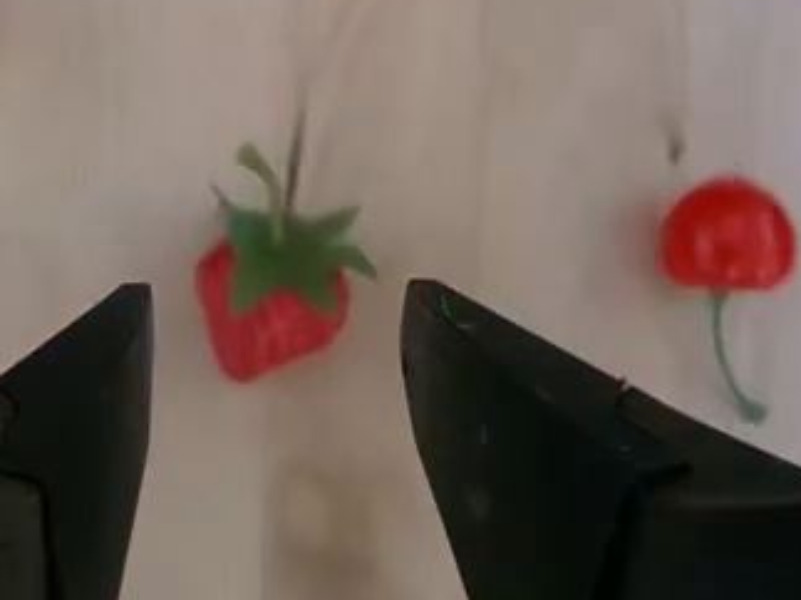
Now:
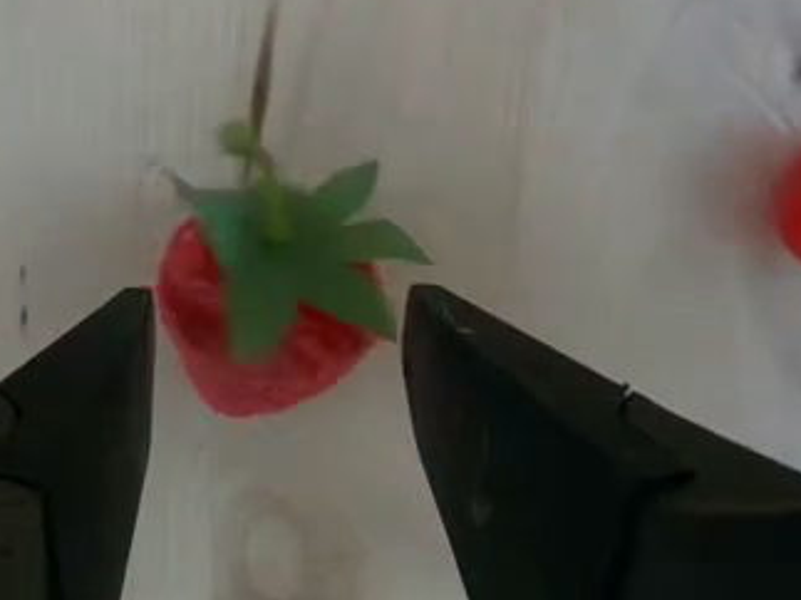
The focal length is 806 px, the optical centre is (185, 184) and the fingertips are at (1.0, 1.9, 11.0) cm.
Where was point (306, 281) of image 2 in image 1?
[294, 278]
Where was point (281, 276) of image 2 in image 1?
[276, 270]
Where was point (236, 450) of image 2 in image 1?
[278, 427]
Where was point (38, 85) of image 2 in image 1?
[139, 160]
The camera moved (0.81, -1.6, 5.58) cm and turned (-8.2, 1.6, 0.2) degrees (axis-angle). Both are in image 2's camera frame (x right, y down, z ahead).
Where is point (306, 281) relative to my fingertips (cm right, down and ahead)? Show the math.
Same point in image 1: (294, 278)
Lens distortion: small
Without the rotation = (294, 278) rotated by (8.2, -1.6, -0.2) degrees = (271, 162)
Disparity in y = 162 - 281 = -119 px
Pixels from centre = 162 - 184 = -22 px
Depth = (focal length * move down - pixels from centre * move ahead) / disparity = (806 * (-1.6) - (-22) * 5.58) / (-119) = (-1289.6 - (-122.76)) / (-119) = -1166.84 / (-119) = 9.8 cm
Right of the camera = (x - centre x) * depth / focal length = (306 - 185) * 9.8 / 806 = 1.5 cm
Down from the camera = (y - centre y) * depth / focal length = (281 - 184) * 9.8 / 806 = 1.2 cm
Offset = (right, down, depth) - fingertips = (1.5, 1.2, 9.8) - (1.0, 1.9, 11.0) = (0.5, -0.7, -1.2) cm
If I closed now, would that point be between the fingertips? maybe
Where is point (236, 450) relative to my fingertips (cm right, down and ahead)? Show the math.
Same point in image 1: (278, 427)
Lens distortion: small
Without the rotation = (278, 427) rotated by (8.2, -1.6, -0.2) degrees = (253, 305)
Disparity in y = 305 - 450 = -145 px
Pixels from centre = 305 - 184 = 121 px
Depth = (focal length * move down - pixels from centre * move ahead) / disparity = (806 * (-1.6) - 121 * 5.58) / (-145) = (-1289.6 - 675.18) / (-145) = -1964.78 / (-145) = 13.6 cm
Right of the camera = (x - centre x) * depth / focal length = (236 - 185) * 13.6 / 806 = 0.9 cm
Down from the camera = (y - centre y) * depth / focal length = (450 - 184) * 13.6 / 806 = 4.5 cm
Offset = (right, down, depth) - fingertips = (0.9, 4.5, 13.6) - (1.0, 1.9, 11.0) = (-0.1, 2.6, 2.6) cm
If I closed now, would that point be between the fingertips? no
